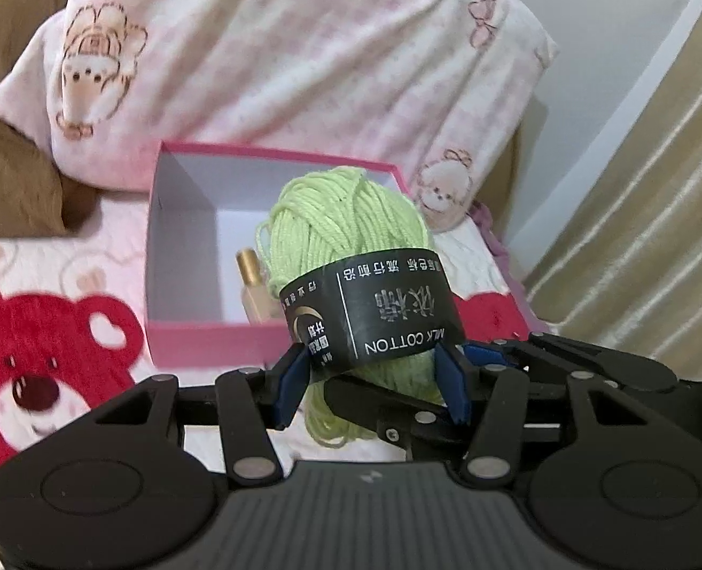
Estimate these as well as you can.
the surface at (522, 42) distance to camera (m):
0.43
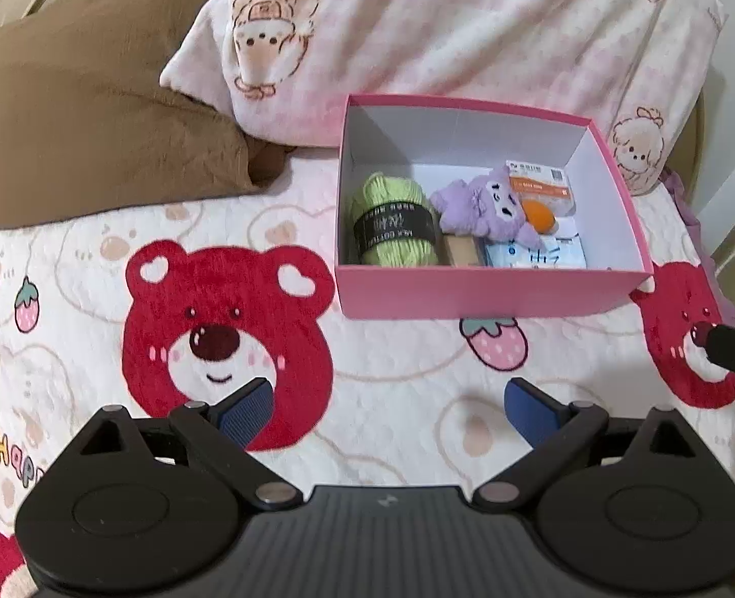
the surface at (242, 85) distance to camera (m):
0.33
